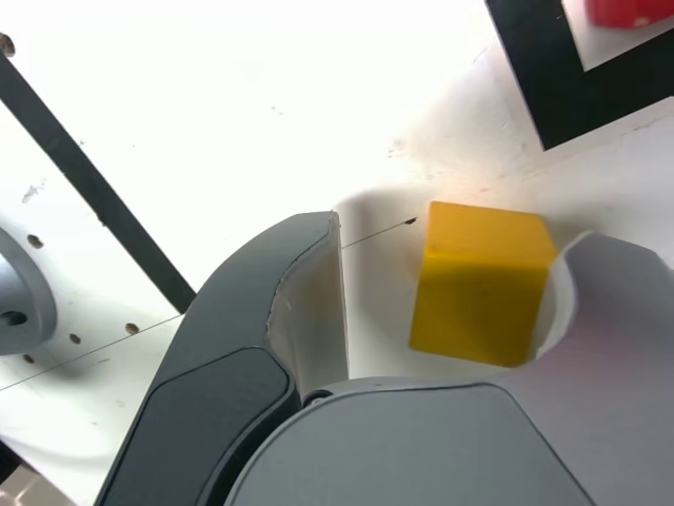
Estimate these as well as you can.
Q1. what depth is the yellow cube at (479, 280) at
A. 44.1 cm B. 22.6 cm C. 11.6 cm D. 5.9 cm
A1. C

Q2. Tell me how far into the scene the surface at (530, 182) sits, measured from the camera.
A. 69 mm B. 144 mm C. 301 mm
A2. B

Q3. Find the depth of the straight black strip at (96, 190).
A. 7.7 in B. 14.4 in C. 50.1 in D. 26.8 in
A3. A

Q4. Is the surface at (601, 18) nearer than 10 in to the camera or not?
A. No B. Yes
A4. B

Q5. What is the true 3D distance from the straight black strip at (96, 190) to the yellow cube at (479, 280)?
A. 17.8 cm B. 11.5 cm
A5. A

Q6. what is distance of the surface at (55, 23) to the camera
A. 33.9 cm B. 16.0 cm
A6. B

